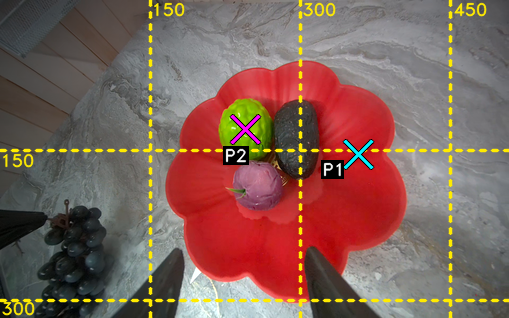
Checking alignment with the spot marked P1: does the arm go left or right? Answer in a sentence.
Pretty sure it's right.
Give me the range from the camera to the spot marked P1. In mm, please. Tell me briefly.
187 millimetres or so.
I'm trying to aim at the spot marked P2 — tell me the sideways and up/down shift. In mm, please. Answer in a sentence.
Adjust 6 millimetres to the right and 22 millimetres up.
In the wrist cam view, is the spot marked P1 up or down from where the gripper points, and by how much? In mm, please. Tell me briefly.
5 millimetres up.
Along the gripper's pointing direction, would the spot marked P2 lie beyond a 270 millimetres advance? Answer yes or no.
No.
